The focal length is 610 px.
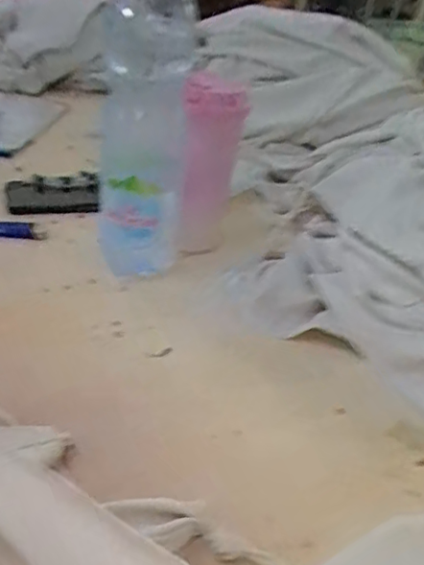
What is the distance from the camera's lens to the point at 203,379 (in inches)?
21.72

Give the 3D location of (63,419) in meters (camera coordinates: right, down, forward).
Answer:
(-0.123, 0.114, 0.496)

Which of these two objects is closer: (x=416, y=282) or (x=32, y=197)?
(x=416, y=282)

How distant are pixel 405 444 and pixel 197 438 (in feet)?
0.57

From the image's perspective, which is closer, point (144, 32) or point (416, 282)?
point (144, 32)

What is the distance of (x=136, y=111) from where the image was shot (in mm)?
569

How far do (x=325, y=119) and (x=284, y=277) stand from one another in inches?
17.71

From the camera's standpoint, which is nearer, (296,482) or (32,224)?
(296,482)

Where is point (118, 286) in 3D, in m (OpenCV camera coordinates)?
(-0.099, 0.004, 0.642)

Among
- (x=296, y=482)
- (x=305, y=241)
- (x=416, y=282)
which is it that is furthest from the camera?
(x=305, y=241)

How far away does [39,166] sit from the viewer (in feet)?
3.00

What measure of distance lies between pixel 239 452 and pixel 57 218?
408 millimetres

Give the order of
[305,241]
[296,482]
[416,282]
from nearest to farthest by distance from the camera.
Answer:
[296,482] → [416,282] → [305,241]

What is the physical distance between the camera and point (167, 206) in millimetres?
615

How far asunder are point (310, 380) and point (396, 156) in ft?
0.92

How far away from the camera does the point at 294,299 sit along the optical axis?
61.0 cm

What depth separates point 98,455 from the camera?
1.551 feet

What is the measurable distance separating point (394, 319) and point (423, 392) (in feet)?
0.24

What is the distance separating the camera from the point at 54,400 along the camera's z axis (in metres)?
0.51

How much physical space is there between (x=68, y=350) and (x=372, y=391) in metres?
0.28

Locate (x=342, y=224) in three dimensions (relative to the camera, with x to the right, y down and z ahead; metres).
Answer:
(0.144, -0.063, 0.682)

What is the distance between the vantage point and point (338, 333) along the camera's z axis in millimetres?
587

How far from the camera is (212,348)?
57.8cm
